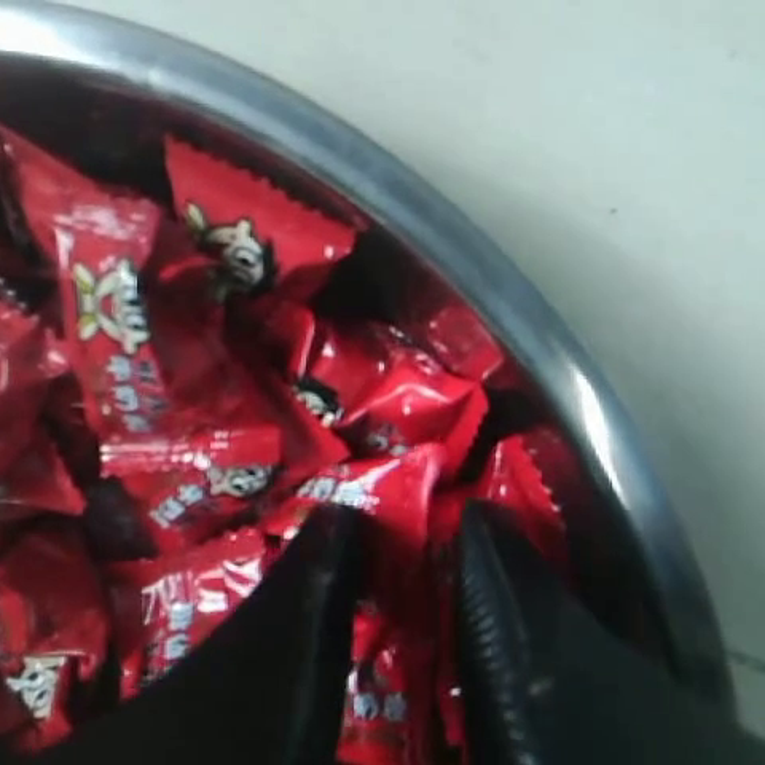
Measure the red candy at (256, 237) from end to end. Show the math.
Real span ≈ 2.6 cm
Endpoints: (173, 191), (326, 277)
Span in the image = √((326 − 173)² + (277 − 191)²) = 176 px
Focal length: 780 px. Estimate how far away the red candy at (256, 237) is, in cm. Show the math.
Depth = focal length × real span ÷ span in the image = 780 × 2.6 ÷ 176 = 11.5 cm
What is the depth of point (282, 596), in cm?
8.7
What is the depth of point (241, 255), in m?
0.118
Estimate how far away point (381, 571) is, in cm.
11.9
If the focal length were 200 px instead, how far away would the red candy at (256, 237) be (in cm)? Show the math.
Depth = focal length × real span ÷ span in the image = 200 × 2.6 ÷ 176 = 3.0 cm
